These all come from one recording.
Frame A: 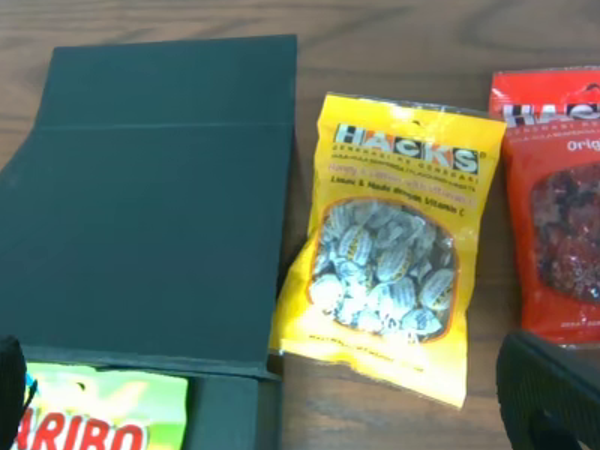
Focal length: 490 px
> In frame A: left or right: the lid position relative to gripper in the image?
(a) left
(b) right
a
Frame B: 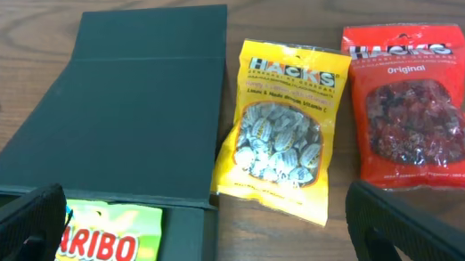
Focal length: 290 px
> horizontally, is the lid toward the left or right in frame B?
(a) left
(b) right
a
